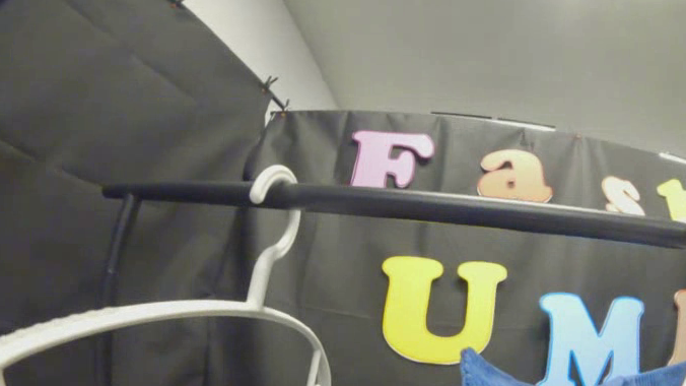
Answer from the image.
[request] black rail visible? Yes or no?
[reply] yes
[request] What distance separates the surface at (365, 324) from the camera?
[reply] 778 mm
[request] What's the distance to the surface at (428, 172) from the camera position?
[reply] 1029 mm
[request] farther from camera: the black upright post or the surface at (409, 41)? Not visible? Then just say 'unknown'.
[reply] the surface at (409, 41)
